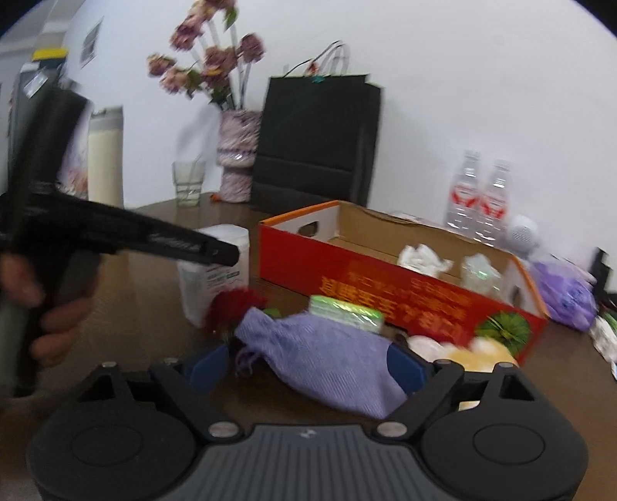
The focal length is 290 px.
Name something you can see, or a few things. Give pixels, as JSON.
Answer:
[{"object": "lilac pouch", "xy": [328, 358]}]

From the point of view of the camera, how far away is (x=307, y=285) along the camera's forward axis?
31.8 cm

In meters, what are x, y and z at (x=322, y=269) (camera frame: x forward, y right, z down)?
(0.300, 0.015, -0.008)

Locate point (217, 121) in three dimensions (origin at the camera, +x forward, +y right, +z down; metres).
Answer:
(0.766, -0.283, -0.487)

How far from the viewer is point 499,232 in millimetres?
470

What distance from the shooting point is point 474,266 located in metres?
0.36

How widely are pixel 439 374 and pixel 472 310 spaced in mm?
187

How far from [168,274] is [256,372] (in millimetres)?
198

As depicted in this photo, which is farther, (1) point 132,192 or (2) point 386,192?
(1) point 132,192

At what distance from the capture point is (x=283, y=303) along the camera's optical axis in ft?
1.01

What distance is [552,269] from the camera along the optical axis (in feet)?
1.18

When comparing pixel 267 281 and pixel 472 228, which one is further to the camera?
pixel 472 228

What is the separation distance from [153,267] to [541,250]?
723 millimetres

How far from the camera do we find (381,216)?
0.47m

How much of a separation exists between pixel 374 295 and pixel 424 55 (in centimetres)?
55.6

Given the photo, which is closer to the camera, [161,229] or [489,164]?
[161,229]

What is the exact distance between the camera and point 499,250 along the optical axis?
1.265 ft

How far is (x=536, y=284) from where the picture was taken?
35.1 cm
